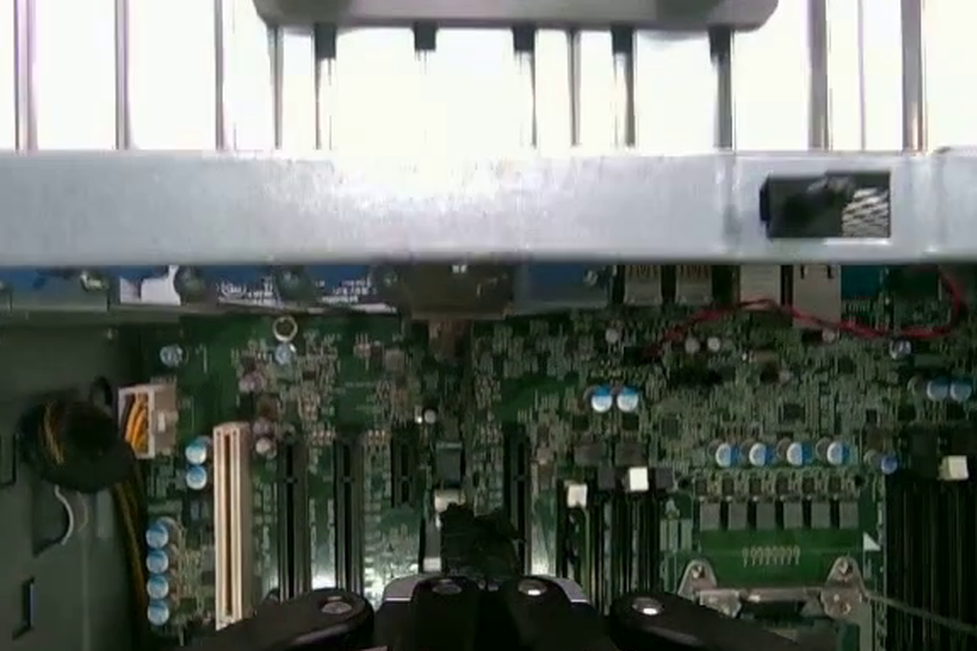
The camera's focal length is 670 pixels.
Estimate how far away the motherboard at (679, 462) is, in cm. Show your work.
True span ~ 28.0 cm
Edge pixels: (174, 445), (967, 473)
Span in the image = sqrt((967 - 174)**2 + (473 - 445)**2) = 793 px
Distance = focal length * true span / span in the image = 670 * 28.0 / 793 = 23.7 cm
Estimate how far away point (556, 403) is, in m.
0.24
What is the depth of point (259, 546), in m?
0.24
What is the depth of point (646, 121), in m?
0.27
